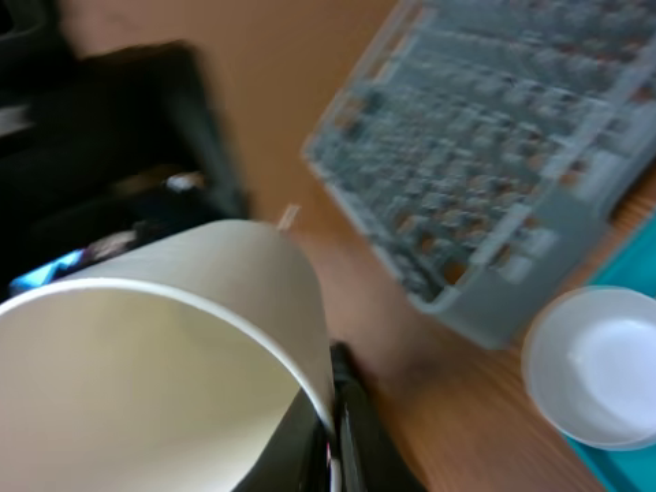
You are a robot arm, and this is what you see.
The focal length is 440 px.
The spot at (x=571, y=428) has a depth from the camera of 33.5 cm.
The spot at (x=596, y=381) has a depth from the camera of 37.0 cm.
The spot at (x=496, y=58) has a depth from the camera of 61.2 cm.
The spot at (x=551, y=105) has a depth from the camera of 51.4 cm.
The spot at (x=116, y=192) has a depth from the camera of 18.9 cm.
